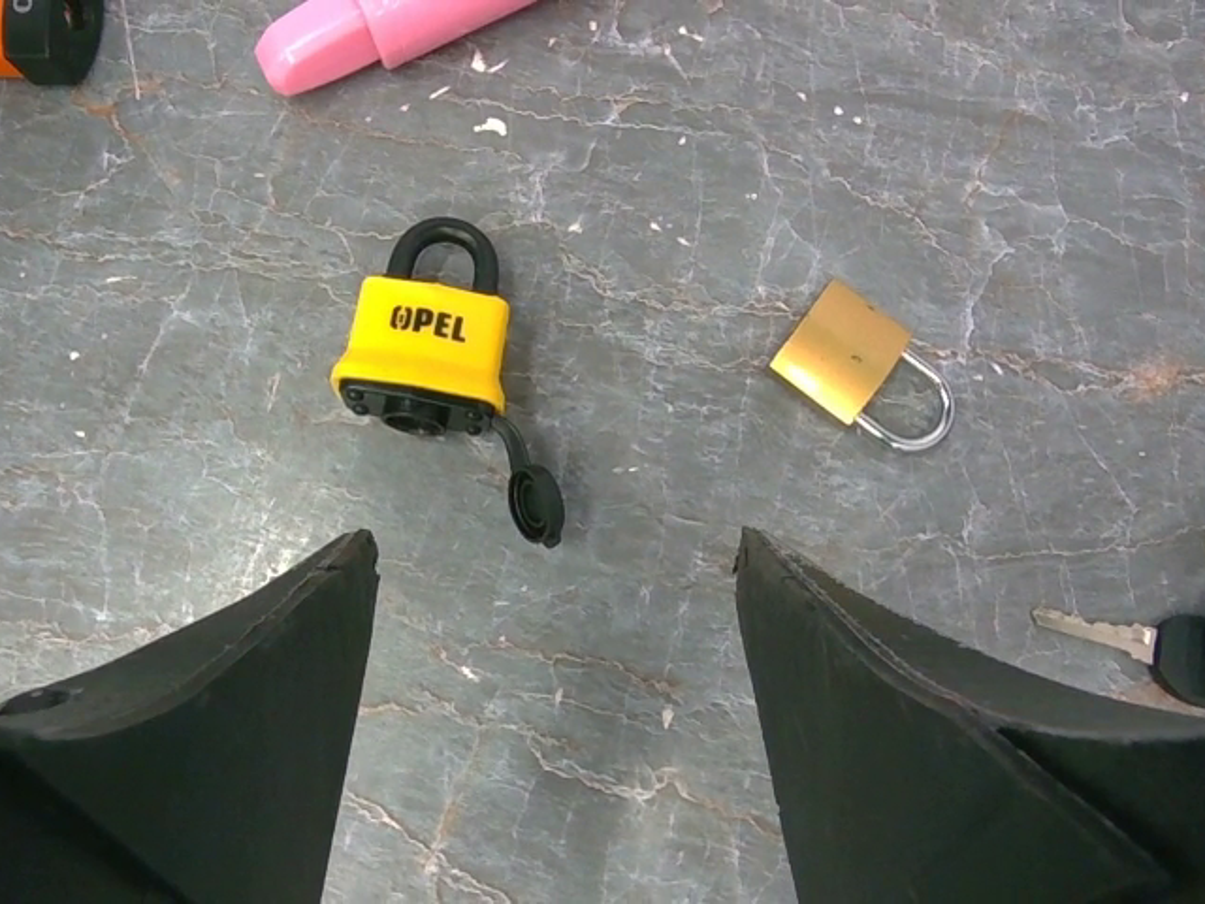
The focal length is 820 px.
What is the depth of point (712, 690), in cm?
24.0
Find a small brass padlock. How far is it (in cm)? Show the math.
Pixel: (840, 353)
Edges: (802, 322), (948, 431)
Span in pixels = sqrt((948 - 802)^2 + (431 - 322)^2) = 182 px
Actual span: about 5.7 cm
Depth = focal length * actual span / span in pixels = 820 * 5.7 / 182 = 25.7 cm
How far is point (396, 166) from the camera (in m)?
0.271
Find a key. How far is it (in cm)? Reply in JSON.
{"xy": [1185, 648], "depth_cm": 24.1}
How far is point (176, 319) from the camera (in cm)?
26.0
